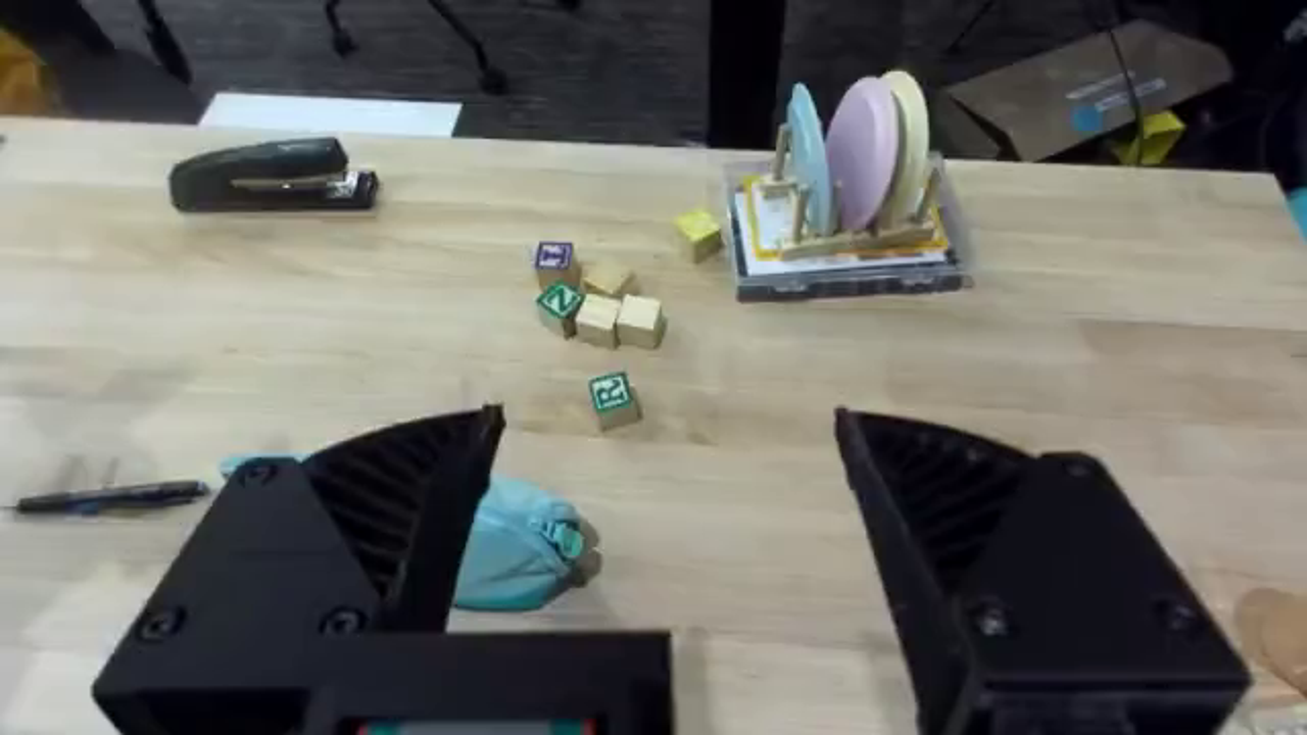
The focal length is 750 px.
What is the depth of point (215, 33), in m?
2.234
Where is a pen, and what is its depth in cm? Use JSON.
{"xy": [113, 497], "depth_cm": 54.3}
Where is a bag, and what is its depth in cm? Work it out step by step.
Pixel: (511, 552)
Endpoints: (510, 609), (544, 490)
Size in the image = √((544 − 510)² + (609 − 490)²) = 124 px
Physical size ≈ 8.1 cm
Distance = focal length × physical size / size in the image = 750 × 8.1 / 124 = 49.0 cm
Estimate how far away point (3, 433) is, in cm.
58.0
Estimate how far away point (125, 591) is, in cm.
51.3
